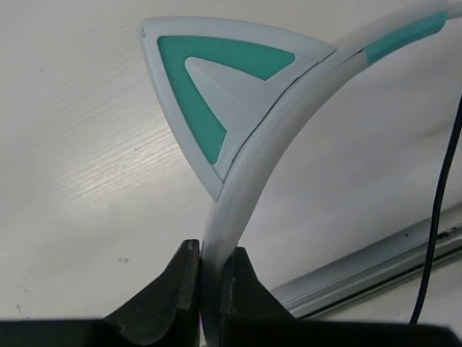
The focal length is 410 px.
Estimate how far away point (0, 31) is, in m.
0.343
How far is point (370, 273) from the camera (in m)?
0.359
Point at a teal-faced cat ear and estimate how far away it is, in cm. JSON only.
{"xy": [219, 72], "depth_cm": 11.0}
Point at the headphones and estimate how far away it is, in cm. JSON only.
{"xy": [240, 85], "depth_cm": 11.1}
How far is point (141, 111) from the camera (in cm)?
34.7
